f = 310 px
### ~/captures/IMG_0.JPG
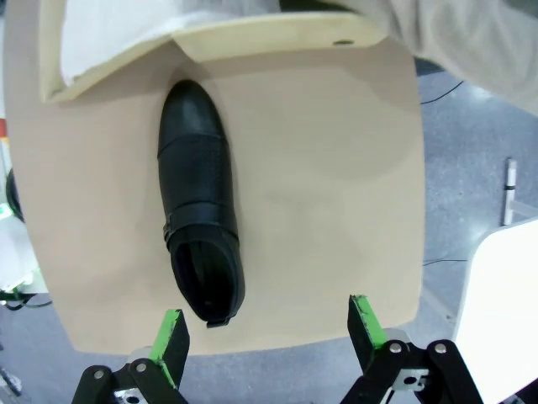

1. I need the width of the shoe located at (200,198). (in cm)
7.5
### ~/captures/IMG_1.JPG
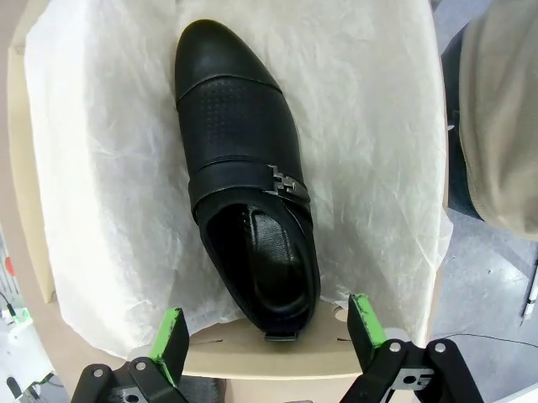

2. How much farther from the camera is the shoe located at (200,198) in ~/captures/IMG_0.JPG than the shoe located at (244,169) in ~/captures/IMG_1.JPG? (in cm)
10.0
